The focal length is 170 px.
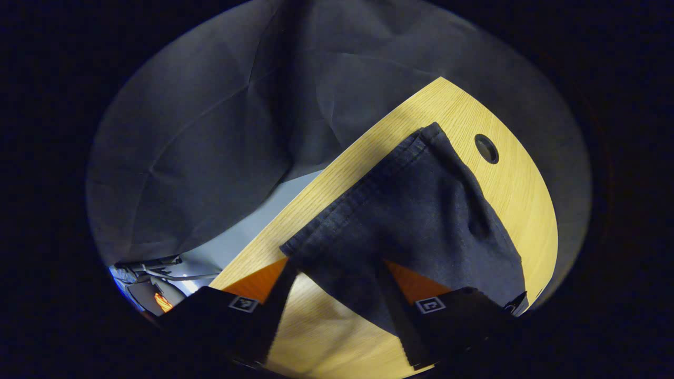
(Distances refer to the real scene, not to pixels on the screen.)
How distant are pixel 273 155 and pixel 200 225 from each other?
0.48m

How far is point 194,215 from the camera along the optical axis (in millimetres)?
451

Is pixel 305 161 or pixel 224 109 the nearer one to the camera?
pixel 224 109

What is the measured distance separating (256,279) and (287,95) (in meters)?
0.41

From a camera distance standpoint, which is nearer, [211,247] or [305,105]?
[305,105]

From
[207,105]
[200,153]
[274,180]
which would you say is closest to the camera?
[207,105]

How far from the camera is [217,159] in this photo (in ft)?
1.13

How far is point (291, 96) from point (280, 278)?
40.9cm

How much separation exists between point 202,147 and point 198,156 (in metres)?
0.03

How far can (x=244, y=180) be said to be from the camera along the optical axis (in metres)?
0.51

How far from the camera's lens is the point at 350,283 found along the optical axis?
14.0 cm

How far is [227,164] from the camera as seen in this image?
15.19 inches

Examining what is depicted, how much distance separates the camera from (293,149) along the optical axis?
1.843 feet

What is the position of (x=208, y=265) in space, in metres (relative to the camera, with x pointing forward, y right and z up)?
(0.878, -0.955, -0.619)

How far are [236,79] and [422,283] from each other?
1.346 feet

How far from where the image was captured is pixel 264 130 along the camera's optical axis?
0.38 m

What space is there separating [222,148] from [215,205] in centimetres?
29.7

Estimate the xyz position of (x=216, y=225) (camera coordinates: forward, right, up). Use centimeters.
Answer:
(65.1, -58.1, -18.3)

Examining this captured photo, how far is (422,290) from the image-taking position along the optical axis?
81 millimetres

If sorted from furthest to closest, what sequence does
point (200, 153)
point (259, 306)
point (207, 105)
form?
point (200, 153) > point (207, 105) > point (259, 306)

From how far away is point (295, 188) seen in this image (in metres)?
0.90

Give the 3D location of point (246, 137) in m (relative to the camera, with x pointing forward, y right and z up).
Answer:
(0.357, -0.223, 0.154)

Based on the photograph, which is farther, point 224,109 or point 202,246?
point 202,246
